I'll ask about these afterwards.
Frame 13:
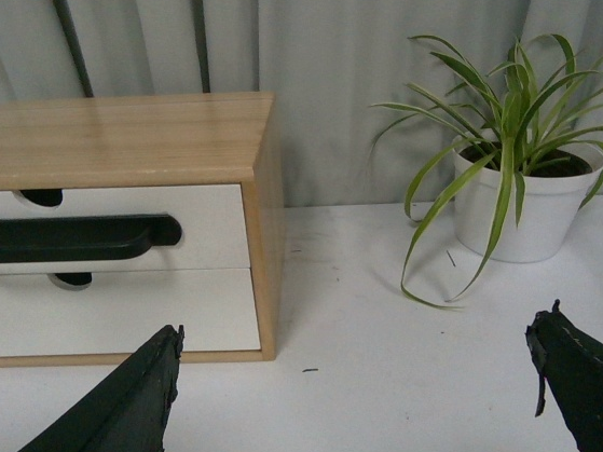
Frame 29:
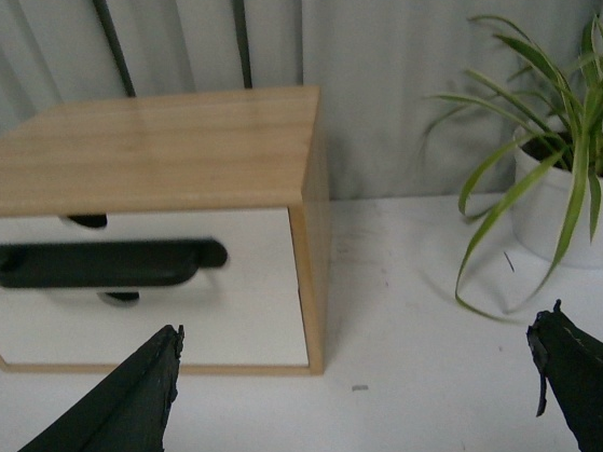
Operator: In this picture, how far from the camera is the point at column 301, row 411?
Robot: ~40.3 cm
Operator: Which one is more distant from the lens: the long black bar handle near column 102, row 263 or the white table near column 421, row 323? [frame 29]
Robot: the white table
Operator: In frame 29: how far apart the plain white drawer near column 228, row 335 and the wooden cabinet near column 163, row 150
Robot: ~18.2 cm
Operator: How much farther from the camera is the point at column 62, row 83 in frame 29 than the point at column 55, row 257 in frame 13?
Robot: 25.5 cm
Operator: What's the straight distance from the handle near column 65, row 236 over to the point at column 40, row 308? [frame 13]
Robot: ~11.8 cm
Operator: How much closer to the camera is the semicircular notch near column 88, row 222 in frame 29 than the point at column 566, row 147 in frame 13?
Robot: 23.4 cm
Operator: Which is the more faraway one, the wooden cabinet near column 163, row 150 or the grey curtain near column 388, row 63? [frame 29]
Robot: the grey curtain
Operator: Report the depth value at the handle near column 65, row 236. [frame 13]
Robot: ~33.6 cm
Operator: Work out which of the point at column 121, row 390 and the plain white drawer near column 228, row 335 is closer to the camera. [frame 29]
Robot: the point at column 121, row 390
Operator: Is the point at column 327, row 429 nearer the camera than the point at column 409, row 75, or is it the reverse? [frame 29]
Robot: the point at column 327, row 429
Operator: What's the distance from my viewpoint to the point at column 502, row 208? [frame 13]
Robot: ~47.9 cm
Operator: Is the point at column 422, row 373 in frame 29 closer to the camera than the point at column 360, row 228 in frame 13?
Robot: yes
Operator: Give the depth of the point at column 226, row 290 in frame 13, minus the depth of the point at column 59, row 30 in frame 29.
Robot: -14.9 cm
